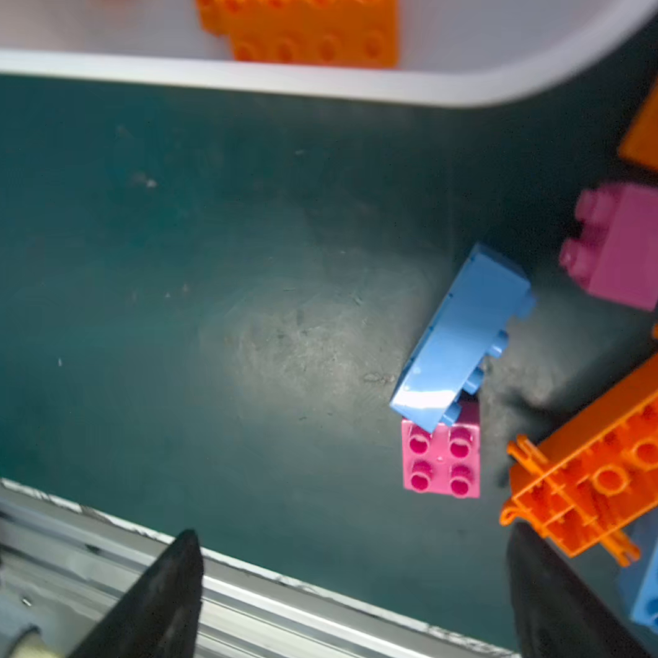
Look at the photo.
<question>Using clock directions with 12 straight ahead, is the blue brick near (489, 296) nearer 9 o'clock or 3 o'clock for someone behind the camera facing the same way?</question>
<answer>3 o'clock.</answer>
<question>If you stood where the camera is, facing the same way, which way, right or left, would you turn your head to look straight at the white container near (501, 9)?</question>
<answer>Right.</answer>
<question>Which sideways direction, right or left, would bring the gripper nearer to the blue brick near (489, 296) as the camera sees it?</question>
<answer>Right.</answer>
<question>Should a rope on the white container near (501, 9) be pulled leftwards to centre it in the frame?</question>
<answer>Yes.</answer>
